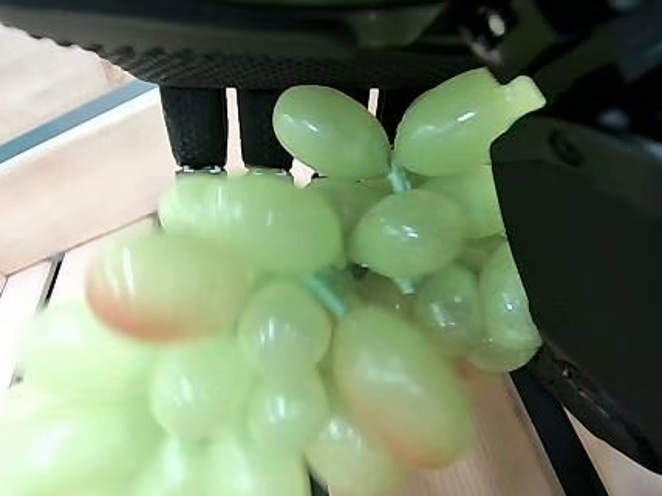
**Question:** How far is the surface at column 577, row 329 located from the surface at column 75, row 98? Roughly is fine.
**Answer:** A straight line from the surface at column 577, row 329 to the surface at column 75, row 98 would be 224 mm long.

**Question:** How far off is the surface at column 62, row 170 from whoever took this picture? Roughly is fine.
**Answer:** The distance between the lens and the surface at column 62, row 170 is 235 mm.

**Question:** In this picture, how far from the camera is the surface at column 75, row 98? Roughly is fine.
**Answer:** The surface at column 75, row 98 has a depth from the camera of 211 mm.

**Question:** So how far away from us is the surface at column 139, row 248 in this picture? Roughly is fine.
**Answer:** The surface at column 139, row 248 is at a depth of 76 mm.

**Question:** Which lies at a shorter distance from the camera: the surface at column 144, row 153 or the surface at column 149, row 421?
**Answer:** Comparing the surface at column 144, row 153 and the surface at column 149, row 421, the smaller distance from the camera belongs to the surface at column 149, row 421.

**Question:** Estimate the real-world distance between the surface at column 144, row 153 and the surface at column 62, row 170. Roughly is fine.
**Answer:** The distance separating the surface at column 144, row 153 and the surface at column 62, row 170 is roughly 45 mm.

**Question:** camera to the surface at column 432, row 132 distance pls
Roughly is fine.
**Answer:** Looking through the camera, the surface at column 432, row 132 is about 88 mm away.

